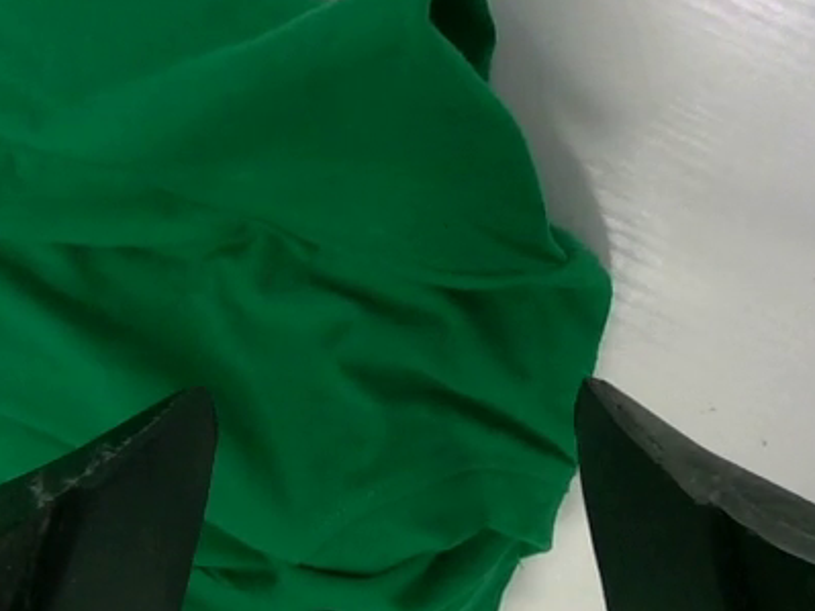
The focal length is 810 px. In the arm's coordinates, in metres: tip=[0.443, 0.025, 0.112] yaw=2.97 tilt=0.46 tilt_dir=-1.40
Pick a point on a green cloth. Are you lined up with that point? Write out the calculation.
Green cloth: at (84, 176)
Spot straight below the gripper: (448, 249)
Gap right in the picture ≈ -0.101 m
Gap up in the picture ≈ 0.016 m
Picture right, in the arm's axes = (cos(yaw), sin(yaw)) = (cos(2.97), sin(2.97)) = (-0.985, 0.171)
Picture up, in the arm's axes = (-sin(yaw), cos(yaw)) = (-0.171, -0.985)
Move = gap right × picture right + gap up × picture up = -0.101 × (-0.985, 0.171) + 0.016 × (-0.171, -0.985) = (0.097, -0.033) m
New position = tip + move = (0.443, 0.025) + (0.097, -0.033) = (0.540, -0.008) m
Distance to move = √(0.097² + (-0.033)²) = 0.102 m
Lined up (within 0.02 m)? 0.102 ≥ 0.02, so no
